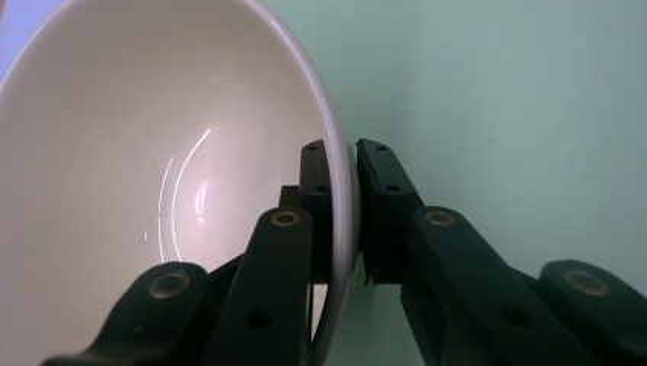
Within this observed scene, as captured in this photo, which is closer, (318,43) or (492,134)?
(492,134)

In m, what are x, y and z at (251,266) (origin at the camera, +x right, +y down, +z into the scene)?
(-0.014, 0.015, 0.062)

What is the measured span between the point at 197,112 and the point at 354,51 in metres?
0.078

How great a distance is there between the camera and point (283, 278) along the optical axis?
59mm

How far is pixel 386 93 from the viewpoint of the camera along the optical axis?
0.438 ft

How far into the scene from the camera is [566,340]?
46 millimetres

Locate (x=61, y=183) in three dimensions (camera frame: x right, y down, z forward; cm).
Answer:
(-12.1, 0.0, 15.2)

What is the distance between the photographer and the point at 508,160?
11.6 centimetres

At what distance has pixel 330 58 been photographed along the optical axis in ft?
0.471

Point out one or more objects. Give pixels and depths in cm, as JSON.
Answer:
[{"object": "green tray", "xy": [496, 99], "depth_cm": 12.0}, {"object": "bowl", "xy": [151, 191], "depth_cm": 16.5}]

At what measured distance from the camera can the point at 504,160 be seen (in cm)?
11.6

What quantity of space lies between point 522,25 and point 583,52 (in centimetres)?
2.2

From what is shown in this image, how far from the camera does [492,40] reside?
0.404 feet

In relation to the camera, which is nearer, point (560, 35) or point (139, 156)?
point (560, 35)

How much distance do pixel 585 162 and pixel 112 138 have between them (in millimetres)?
197

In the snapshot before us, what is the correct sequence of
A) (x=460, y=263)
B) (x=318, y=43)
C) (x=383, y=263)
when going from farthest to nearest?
1. (x=318, y=43)
2. (x=383, y=263)
3. (x=460, y=263)

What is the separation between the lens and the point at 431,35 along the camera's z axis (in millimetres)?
131
